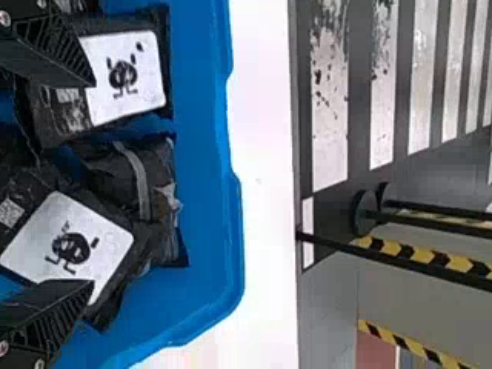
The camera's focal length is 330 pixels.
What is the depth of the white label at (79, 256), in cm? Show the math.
Physical size ≈ 6.5 cm
Endpoints: (25, 225), (112, 276)
Size in pixels = √((112 − 25)² + (276 − 225)²) = 101 px
Distance from the camera = focal length × physical size / size in pixels = 330 × 6.5 / 101 = 21.2 cm
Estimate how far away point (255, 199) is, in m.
0.412
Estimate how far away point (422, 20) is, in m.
2.685
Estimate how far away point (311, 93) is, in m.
1.771
